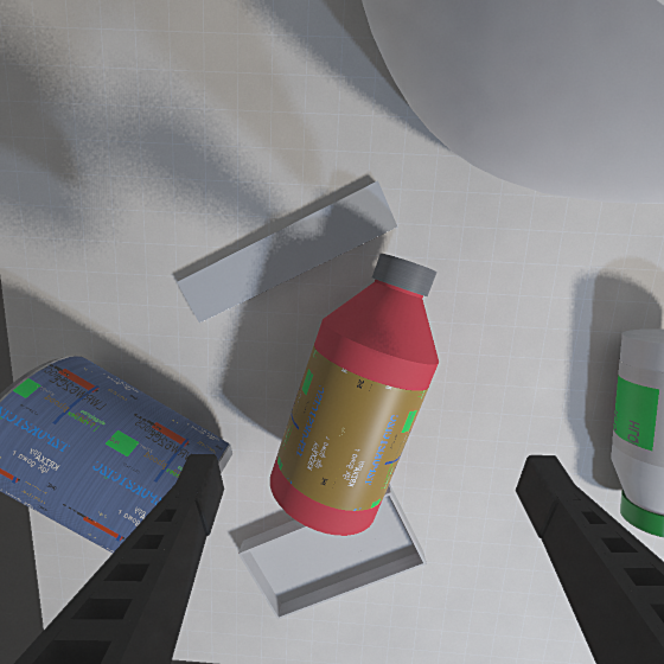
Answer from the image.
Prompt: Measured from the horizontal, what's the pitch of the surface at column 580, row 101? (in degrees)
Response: Roughly 88 deg.

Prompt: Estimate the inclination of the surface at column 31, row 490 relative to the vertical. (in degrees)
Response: Roughly 82 deg.

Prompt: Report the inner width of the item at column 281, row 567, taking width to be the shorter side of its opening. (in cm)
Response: Roughly 5.5 centimetres.

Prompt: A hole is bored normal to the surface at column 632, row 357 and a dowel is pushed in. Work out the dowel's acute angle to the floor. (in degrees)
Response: Roughly 3 deg.

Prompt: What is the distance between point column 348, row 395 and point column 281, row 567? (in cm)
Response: Roughly 17.1 centimetres.

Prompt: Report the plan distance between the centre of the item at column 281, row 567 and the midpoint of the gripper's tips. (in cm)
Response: Roughly 12.9 centimetres.

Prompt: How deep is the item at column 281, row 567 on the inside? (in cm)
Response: Roughly 1.0 centimetres.

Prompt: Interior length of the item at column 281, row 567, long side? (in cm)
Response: Roughly 10.9 centimetres.

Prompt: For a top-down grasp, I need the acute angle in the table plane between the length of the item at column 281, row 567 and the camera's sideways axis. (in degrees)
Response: Roughly 26 deg.

